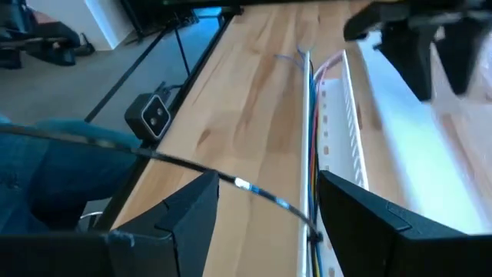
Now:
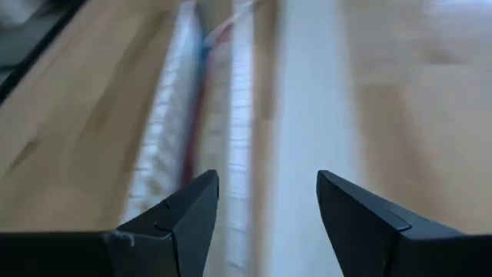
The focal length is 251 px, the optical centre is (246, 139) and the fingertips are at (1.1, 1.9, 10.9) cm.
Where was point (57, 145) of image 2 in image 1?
[222, 133]
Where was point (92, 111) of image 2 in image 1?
[240, 115]
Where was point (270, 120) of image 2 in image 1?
[381, 131]
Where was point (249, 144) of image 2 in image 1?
[359, 141]
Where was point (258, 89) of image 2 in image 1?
[362, 110]
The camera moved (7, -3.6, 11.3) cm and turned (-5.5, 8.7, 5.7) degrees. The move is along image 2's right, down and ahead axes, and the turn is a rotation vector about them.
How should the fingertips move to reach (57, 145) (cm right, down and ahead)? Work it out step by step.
In image 1: (222, 133)
Lens distortion: small
Without the rotation = (222, 133) rotated by (5.5, -8.7, -5.7) degrees = (181, 113)
Shift in x = 181 - 57 = 124 px
Pixels from centre = 181 - 246 = -65 px
Depth = (focal length × move right - pixels from centre × move ahead) / shift = (251 × 7 - (-65) × 11.3) / 124 = (1757 - (-734.5)) / 124 = 2491.5 / 124 = 20.1 cm
Right of the camera ≈ -15.4 cm
Down from the camera ≈ 0.5 cm
From the fingertips = (right, down, depth) - fingertips = (-15.4, 0.5, 20.1) - (1.1, 1.9, 10.9) = (-16.5, -1.4, 9.2) cm
If I closed now, would that point be between the fingertips? no
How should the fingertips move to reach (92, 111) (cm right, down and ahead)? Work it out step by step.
In image 1: (240, 115)
Lens distortion: small
Without the rotation = (240, 115) rotated by (5.5, -8.7, -5.7) degrees = (197, 92)
Shift in x = 197 - 92 = 105 px
Pixels from centre = 197 - 246 = -49 px
Depth = (focal length × move right - pixels from centre × move ahead) / shift = (251 × 7 - (-49) × 11.3) / 105 = (1757 - (-553.7)) / 105 = 2310.7 / 105 = 22.0 cm
Right of the camera ≈ -13.7 cm
Down from the camera ≈ -2.5 cm
From the fingertips = (right, down, depth) - fingertips = (-13.7, -2.5, 22.0) - (1.1, 1.9, 10.9) = (-14.8, -4.4, 11.1) cm
If I closed now, would that point be between the fingertips? no
